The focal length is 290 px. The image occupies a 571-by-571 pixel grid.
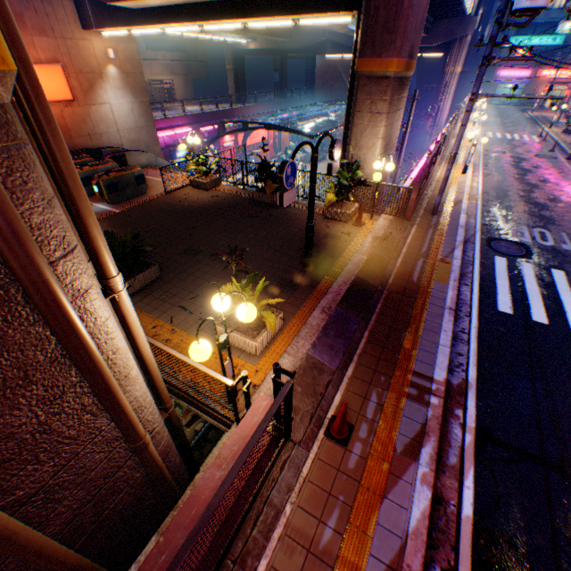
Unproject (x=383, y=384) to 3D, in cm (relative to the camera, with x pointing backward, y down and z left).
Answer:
(-548, 189, -188)

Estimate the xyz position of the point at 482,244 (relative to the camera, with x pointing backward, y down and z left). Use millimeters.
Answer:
(-10430, -1516, -7187)

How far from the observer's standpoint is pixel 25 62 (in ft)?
6.75

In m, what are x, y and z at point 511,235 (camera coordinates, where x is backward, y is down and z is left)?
(-10.96, -1.90, -8.68)

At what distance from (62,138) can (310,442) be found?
16.2ft

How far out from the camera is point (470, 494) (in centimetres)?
424

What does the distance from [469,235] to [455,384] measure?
7.43 m

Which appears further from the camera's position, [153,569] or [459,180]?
[459,180]

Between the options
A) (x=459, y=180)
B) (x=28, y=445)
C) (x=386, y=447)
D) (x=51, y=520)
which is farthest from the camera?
(x=459, y=180)

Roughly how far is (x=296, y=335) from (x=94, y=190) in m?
12.2

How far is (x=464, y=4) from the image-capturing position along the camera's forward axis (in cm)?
2442

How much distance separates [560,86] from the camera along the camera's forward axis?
5188 cm

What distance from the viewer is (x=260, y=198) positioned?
40.0ft

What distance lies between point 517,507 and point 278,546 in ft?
11.4

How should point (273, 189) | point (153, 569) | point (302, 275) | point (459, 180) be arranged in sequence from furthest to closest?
point (459, 180)
point (273, 189)
point (302, 275)
point (153, 569)

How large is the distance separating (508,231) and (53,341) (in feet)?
46.5

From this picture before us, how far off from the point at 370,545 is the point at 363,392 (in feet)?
7.20

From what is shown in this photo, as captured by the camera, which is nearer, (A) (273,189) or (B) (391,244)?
(B) (391,244)

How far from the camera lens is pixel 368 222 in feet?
35.6

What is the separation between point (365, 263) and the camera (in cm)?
851

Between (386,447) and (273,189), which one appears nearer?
(386,447)

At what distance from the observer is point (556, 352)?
21.0 feet

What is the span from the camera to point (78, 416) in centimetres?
280
